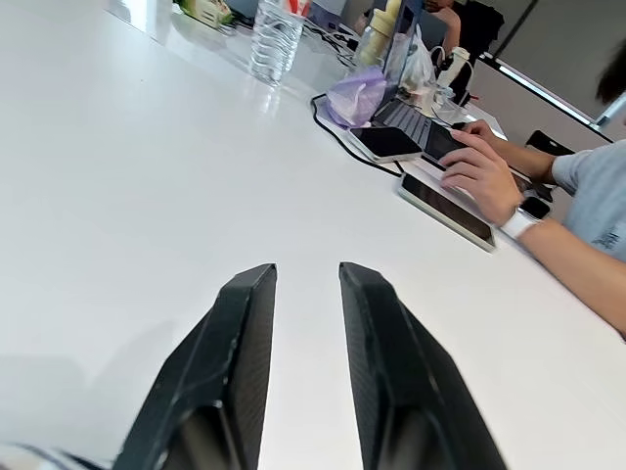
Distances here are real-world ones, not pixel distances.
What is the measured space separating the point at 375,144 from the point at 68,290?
409 mm

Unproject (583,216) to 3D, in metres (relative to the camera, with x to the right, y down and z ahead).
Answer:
(0.552, -0.072, 0.601)

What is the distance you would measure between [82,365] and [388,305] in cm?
14.2

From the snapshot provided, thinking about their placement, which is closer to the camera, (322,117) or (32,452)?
(32,452)

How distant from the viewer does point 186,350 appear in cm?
6.3

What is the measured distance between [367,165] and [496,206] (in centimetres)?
19.9

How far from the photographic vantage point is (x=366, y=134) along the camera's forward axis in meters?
0.459

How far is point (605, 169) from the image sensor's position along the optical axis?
58.1 cm

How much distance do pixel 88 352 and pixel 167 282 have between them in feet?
0.170

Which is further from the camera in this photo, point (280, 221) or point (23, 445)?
point (280, 221)

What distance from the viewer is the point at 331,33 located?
972 millimetres

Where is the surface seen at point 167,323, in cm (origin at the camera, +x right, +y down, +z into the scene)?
(-7.8, 3.9, 16.1)

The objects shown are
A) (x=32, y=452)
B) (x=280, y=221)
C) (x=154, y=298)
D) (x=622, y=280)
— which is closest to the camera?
(x=32, y=452)

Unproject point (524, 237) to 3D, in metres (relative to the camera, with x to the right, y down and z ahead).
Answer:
(0.309, -0.022, 0.432)

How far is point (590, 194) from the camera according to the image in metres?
0.599

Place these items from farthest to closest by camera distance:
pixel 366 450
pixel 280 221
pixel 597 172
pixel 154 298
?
pixel 597 172 > pixel 280 221 > pixel 154 298 > pixel 366 450

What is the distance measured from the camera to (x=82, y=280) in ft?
0.520

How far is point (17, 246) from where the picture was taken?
0.510 feet

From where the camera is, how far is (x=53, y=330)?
138 millimetres

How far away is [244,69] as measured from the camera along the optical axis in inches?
18.24

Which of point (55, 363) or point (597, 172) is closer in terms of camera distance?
point (55, 363)

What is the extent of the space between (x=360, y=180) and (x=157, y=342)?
30.0cm

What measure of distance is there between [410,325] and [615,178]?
2.468ft
